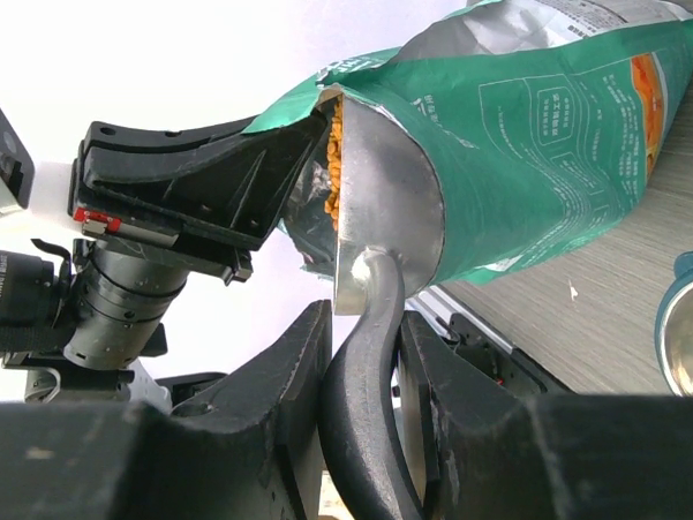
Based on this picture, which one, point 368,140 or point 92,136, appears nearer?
point 368,140

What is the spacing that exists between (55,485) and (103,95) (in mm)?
739

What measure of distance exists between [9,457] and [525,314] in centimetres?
61.3

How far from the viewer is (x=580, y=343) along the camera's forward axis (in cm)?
51.3

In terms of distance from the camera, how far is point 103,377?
1.119 feet

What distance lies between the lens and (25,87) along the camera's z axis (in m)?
0.635

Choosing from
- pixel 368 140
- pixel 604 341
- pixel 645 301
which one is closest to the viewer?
pixel 368 140

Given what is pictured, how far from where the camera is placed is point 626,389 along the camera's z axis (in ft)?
1.516

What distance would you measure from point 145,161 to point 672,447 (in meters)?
0.263

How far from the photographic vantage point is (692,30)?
1.245 ft

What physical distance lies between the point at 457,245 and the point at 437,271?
0.56 inches

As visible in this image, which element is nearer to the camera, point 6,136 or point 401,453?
point 401,453

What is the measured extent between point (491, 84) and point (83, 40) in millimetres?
607

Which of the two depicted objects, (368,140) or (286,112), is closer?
(368,140)

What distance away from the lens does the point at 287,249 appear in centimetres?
83.6

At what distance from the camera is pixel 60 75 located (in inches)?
25.33

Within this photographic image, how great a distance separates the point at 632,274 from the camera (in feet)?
1.494

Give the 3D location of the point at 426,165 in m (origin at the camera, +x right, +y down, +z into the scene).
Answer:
(0.028, -0.033, 0.171)

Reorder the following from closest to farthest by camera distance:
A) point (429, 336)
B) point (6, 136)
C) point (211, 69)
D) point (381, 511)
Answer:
1. point (381, 511)
2. point (429, 336)
3. point (6, 136)
4. point (211, 69)

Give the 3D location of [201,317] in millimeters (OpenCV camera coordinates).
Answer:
(-236, 94, 827)

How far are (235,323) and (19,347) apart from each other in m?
0.561

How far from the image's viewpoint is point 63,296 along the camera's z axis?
303mm

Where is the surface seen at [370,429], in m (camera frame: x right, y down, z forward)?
(0.005, 0.032, 0.095)
